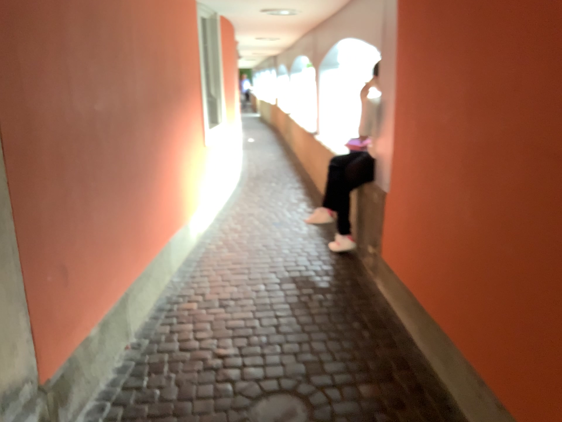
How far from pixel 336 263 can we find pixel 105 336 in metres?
1.89

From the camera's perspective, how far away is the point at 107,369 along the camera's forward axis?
220 cm

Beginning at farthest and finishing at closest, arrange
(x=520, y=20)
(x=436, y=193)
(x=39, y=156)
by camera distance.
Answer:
(x=436, y=193) > (x=39, y=156) > (x=520, y=20)

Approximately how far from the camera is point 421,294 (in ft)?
8.18

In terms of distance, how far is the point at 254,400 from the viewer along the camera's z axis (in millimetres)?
2086

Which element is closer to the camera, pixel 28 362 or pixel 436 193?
pixel 28 362

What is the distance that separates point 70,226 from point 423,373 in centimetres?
171

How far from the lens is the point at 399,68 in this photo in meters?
2.80

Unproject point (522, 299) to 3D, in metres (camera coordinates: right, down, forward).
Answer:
(0.82, 0.29, 1.57)

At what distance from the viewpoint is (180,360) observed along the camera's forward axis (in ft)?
7.84

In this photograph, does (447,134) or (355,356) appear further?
(355,356)

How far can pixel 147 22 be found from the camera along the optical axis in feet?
8.79

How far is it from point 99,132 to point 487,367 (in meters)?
1.88

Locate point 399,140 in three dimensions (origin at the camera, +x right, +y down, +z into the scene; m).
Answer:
(0.74, -0.42, 2.84)

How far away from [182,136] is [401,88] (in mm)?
1602

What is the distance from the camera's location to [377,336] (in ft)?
8.44

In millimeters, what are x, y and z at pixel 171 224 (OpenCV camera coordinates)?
(-718, 89, 3242)

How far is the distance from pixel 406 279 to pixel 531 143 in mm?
1408

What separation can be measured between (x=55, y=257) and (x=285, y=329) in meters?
1.35

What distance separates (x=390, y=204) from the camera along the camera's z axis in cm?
301

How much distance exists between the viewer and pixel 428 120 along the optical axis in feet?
7.67

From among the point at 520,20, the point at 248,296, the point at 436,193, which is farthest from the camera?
the point at 248,296
